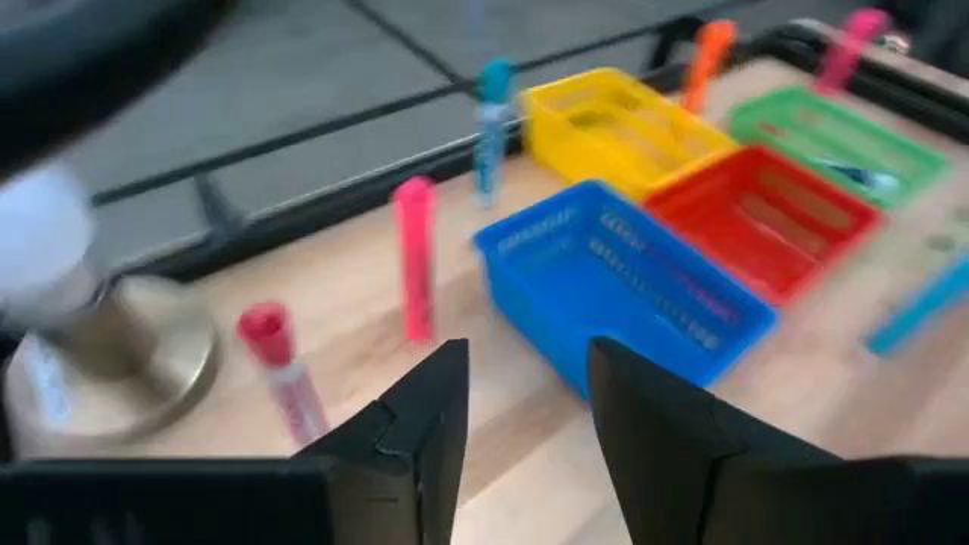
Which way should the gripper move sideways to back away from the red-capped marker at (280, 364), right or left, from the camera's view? right
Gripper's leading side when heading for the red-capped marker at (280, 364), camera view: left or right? left
